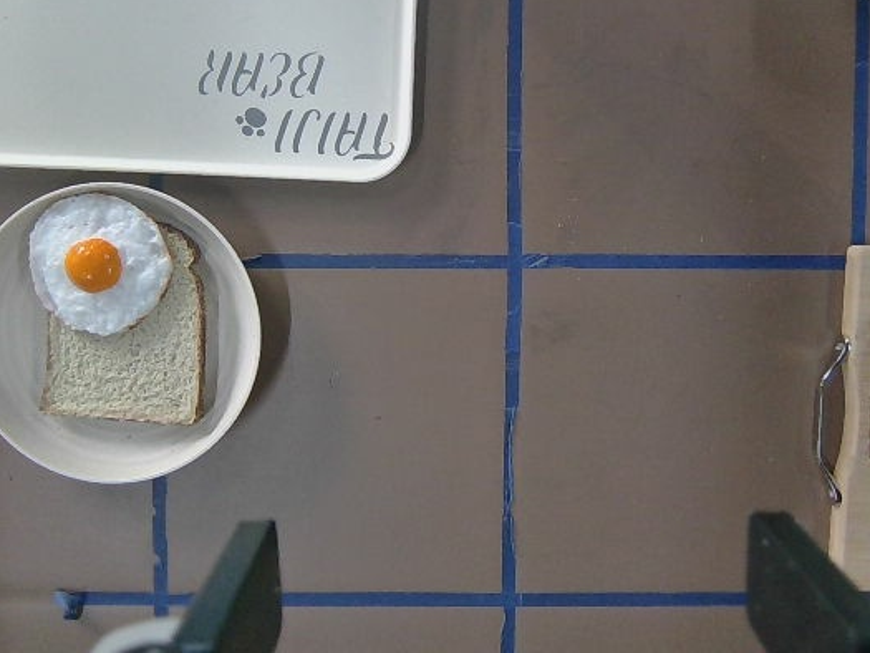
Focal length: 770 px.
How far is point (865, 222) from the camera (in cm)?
52.9
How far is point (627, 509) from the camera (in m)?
0.538
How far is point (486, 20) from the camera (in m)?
0.518
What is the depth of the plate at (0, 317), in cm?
50.0
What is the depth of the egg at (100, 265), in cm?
49.7
